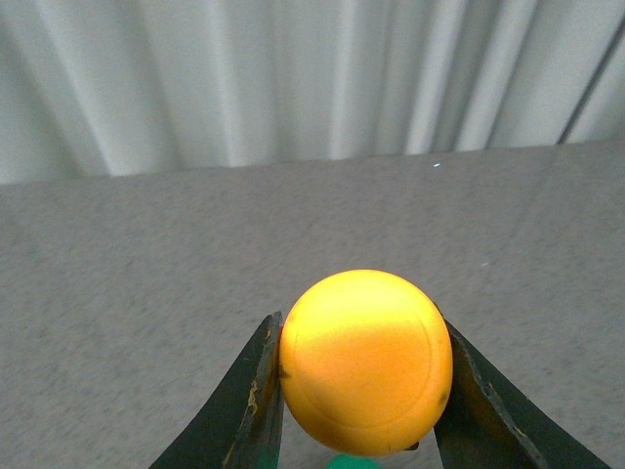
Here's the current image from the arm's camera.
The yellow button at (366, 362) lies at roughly 79 millimetres from the camera.
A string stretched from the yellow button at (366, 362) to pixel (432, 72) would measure 504 millimetres.
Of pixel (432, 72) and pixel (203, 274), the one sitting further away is pixel (432, 72).
